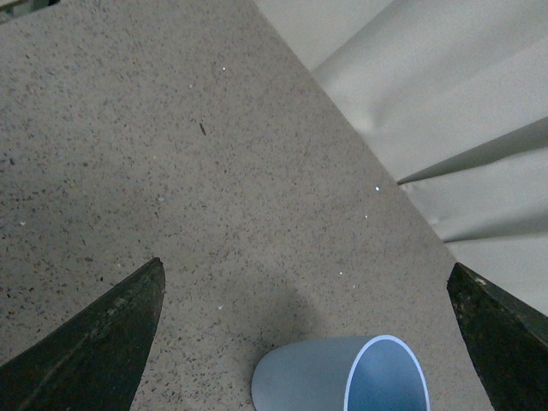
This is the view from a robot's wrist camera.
- please estimate depth for point (200, 239)
- 26.2 cm
- Work out how far point (400, 178) is from the camera's viewpoint.
- 46.2 cm
- Point (132, 300) is how far from the camera?
- 8.1 cm
- I need to know which is nearer the camera, point (390, 255) or point (261, 303).
- point (261, 303)
